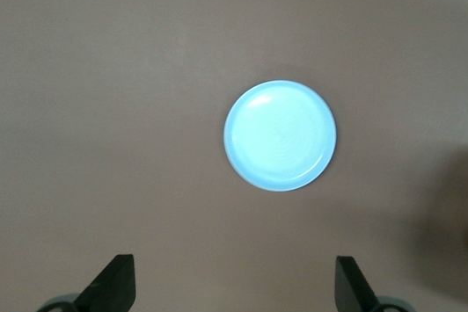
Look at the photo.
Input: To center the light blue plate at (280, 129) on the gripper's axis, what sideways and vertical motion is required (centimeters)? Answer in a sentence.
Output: The in-plane displacement from the gripper axis to the light blue plate at (280, 129) amounts to 5.0 centimeters right and 5.3 centimeters up.
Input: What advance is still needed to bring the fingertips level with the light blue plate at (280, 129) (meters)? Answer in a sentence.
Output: To be level with the light blue plate at (280, 129), the gripper must still advance 0.424 meters.
